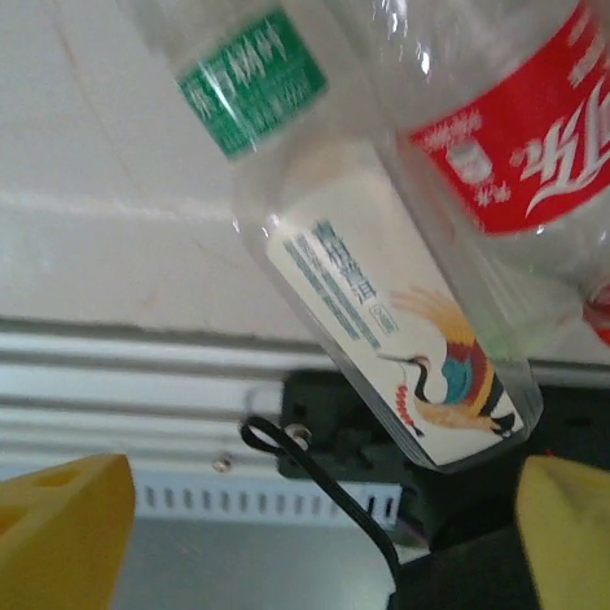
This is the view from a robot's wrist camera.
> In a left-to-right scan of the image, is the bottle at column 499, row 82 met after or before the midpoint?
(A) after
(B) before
(A) after
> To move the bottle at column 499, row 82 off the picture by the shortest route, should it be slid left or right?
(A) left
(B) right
(B) right
